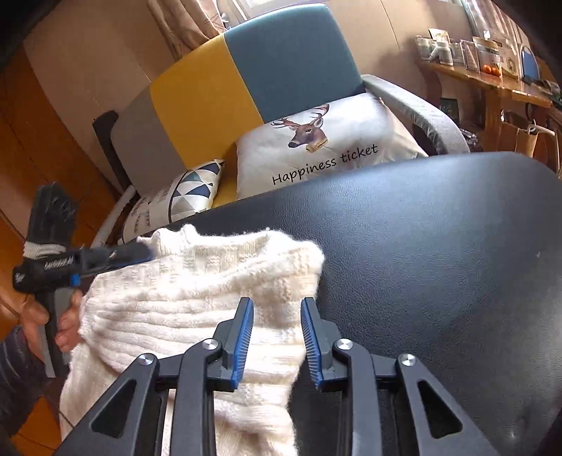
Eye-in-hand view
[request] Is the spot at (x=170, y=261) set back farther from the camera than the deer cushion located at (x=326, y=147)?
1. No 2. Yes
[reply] 1.
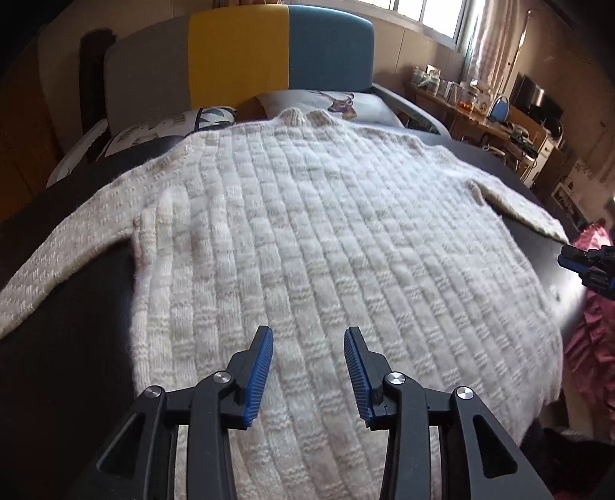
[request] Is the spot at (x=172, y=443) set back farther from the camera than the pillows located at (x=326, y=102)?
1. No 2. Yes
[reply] 1.
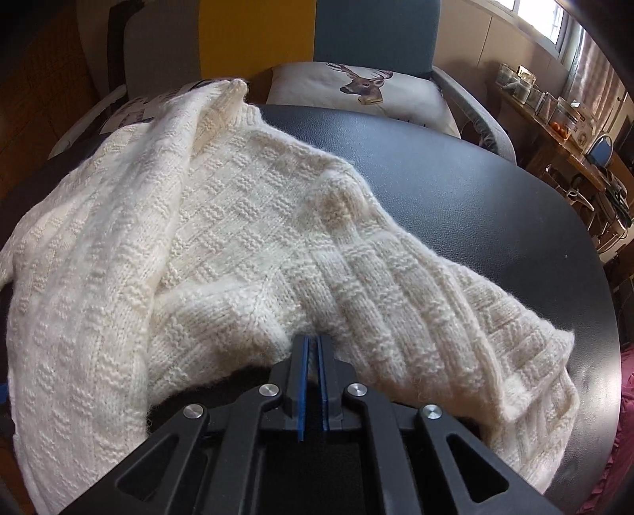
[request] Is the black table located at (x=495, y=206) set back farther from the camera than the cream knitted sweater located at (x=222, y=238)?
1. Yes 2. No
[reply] 1.
